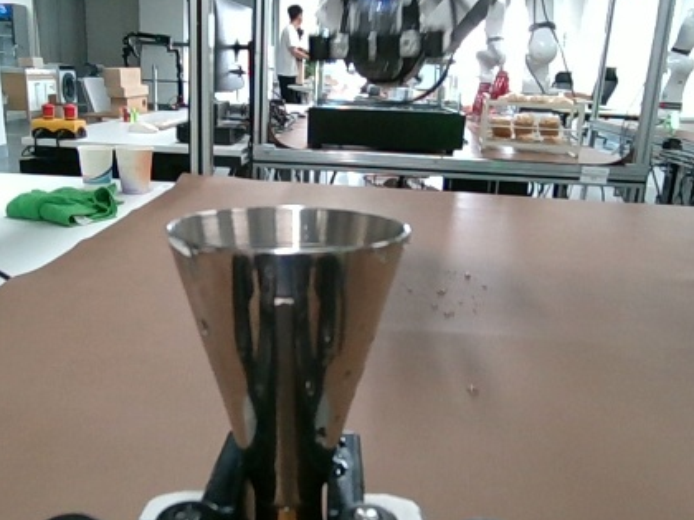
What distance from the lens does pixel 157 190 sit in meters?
1.261

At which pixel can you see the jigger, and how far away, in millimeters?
(286,340), 105 millimeters

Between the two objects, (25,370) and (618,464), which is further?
(25,370)

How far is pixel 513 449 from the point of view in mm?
439

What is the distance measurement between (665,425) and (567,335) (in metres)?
0.163

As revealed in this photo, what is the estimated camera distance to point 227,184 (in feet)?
4.285

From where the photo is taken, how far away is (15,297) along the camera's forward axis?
0.649 m

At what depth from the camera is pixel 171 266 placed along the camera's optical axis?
0.778 metres

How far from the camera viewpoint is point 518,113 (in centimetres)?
218.7

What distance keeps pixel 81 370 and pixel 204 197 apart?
27.26 inches

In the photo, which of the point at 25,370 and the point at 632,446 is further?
the point at 25,370

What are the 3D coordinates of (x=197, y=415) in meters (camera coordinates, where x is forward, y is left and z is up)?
(0.456, 0.107, -0.111)

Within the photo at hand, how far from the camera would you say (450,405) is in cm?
49.1

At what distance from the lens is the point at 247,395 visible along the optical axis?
11.2cm

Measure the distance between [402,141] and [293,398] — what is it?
1895 millimetres

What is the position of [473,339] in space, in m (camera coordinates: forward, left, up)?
(0.617, -0.120, -0.076)

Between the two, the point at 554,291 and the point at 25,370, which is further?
the point at 554,291

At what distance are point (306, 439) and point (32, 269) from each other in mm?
751
